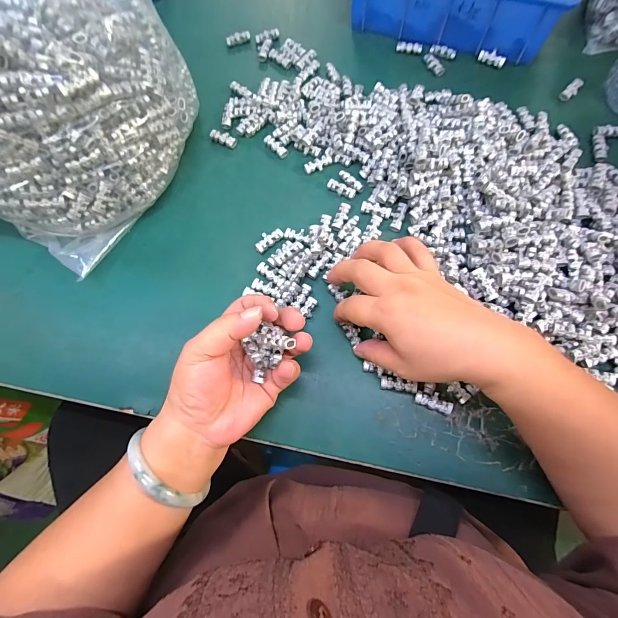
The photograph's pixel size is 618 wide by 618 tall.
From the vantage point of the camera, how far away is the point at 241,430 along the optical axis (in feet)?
0.803

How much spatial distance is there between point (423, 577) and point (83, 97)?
0.392 metres

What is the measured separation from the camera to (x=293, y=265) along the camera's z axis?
12.50 inches

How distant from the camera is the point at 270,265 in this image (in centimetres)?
32.7

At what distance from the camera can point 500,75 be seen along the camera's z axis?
1.312 ft

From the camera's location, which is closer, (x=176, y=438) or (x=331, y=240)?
(x=176, y=438)

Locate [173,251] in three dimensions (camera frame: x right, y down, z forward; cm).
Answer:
(-13.3, -5.7, 34.0)

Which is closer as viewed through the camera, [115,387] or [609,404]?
[609,404]

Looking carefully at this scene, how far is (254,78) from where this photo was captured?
1.329ft

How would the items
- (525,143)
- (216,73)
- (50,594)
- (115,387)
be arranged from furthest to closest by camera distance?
(216,73) → (525,143) → (115,387) → (50,594)

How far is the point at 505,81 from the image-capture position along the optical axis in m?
0.396

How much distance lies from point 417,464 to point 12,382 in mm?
355

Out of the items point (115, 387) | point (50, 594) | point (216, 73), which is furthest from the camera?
point (216, 73)

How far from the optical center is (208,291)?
32.6 cm

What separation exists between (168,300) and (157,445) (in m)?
0.143

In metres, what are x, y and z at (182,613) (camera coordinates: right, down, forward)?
(-0.063, 0.153, 0.173)

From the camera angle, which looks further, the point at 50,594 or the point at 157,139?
the point at 157,139

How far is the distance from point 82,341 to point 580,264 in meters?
0.454

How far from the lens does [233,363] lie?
0.264 m

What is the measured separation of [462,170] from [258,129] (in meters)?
0.220

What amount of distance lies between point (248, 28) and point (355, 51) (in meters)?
0.143

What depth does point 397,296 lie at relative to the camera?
242 mm

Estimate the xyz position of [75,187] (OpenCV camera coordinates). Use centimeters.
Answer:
(-20.1, -10.5, 29.8)
